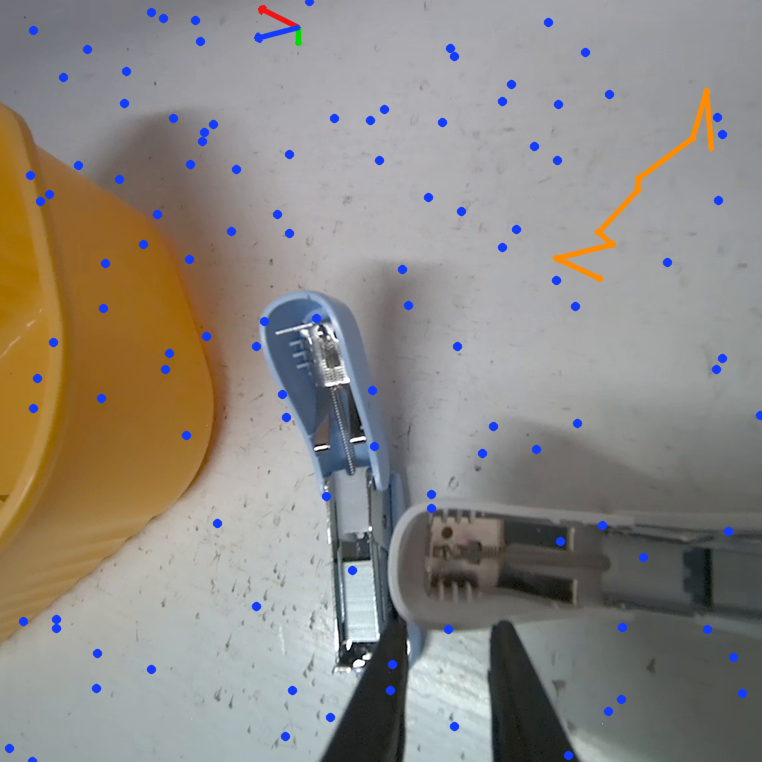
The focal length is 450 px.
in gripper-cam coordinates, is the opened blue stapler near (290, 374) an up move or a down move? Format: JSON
{"value": "up"}

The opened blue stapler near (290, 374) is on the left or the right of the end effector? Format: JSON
{"value": "left"}

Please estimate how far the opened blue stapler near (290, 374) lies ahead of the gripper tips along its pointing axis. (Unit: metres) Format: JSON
{"value_m": 0.061}

